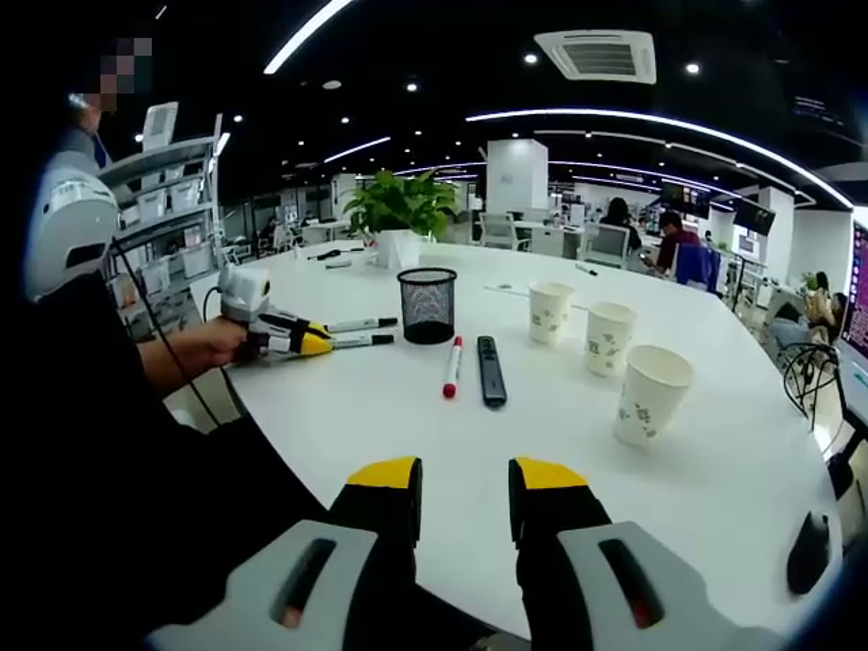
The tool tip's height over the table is 9 centimeters.
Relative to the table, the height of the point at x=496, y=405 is 0 centimeters.
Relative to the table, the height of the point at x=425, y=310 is 5 centimeters.
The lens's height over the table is 20 centimeters.
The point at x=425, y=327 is 3 centimeters above the table.
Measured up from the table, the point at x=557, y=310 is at 6 centimeters.
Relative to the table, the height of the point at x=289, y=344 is 3 centimeters.
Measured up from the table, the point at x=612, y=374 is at 0 centimeters.
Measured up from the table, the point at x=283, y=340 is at 4 centimeters.
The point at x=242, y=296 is 11 centimeters above the table.
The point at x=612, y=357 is 3 centimeters above the table.
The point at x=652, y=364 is 7 centimeters above the table.
